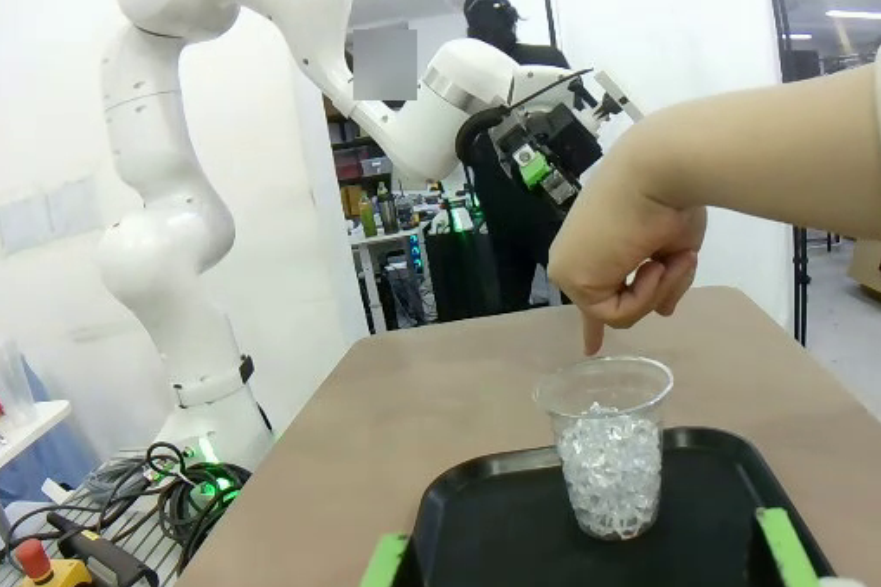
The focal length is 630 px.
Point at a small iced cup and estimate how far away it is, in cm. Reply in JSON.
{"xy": [622, 449], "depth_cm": 37.4}
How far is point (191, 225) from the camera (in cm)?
70.7
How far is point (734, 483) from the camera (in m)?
0.428
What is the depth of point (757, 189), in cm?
26.2
